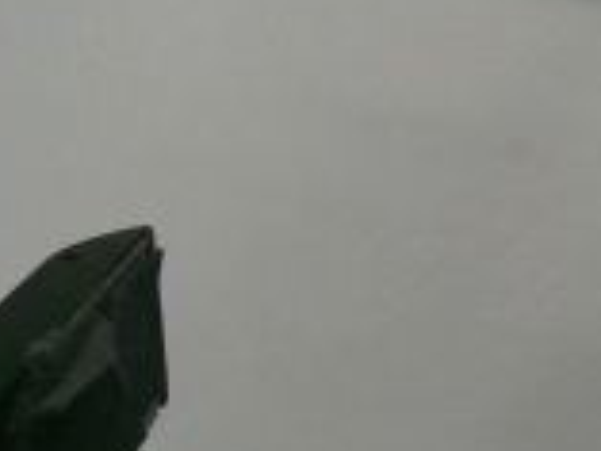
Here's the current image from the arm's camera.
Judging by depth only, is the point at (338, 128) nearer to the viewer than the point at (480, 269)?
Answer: no
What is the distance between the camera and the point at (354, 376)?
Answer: 7.2in or so.
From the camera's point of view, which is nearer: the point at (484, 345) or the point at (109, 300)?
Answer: The point at (109, 300) is closer to the camera.
